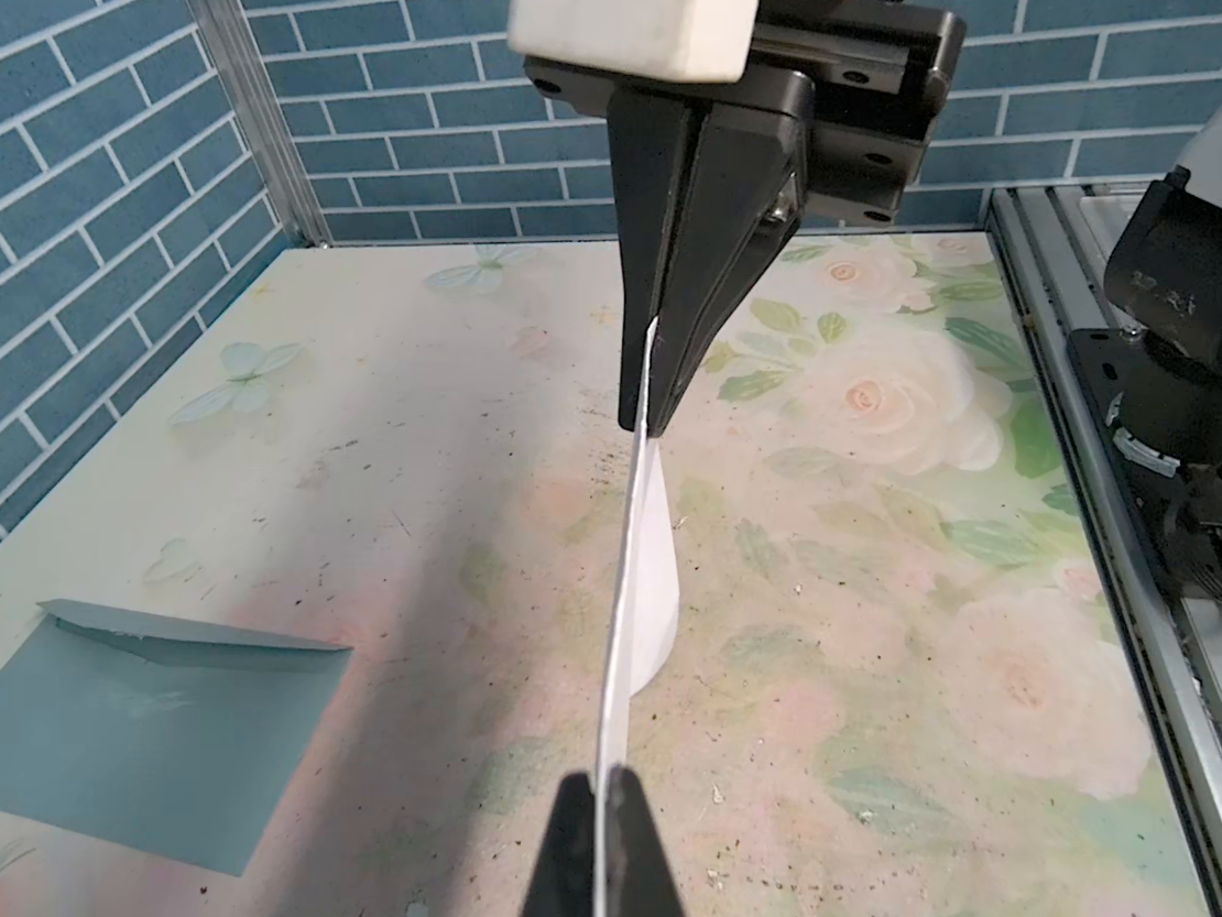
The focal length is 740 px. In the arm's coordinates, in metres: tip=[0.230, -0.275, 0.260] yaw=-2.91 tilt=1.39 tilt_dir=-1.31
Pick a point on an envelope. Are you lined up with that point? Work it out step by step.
Envelope: pixel (140, 717)
Where the gripper would land, going straight down: below the picture
Error right in the picture ~ -0.289 m
Error up in the picture ~ 0.181 m
Picture right, in the arm's axes = (cos(yaw), sin(yaw)) = (cos(-2.91), sin(-2.91)) = (-0.973, -0.230)
Picture up, in the arm's axes = (-sin(yaw), cos(yaw)) = (0.230, -0.973)
Move = error right * picture right + error up * picture up = -0.289 * (-0.973, -0.230) + 0.181 * (0.230, -0.973) = (0.323, -0.110) m
Target = tip + move = (0.230, -0.275) + (0.323, -0.110) = (0.553, -0.385) m
Distance to move = sqrt(0.323**2 + (-0.110)**2) = 0.341 m
Lined up (within 0.02 m)? 0.341 >= 0.02, so no
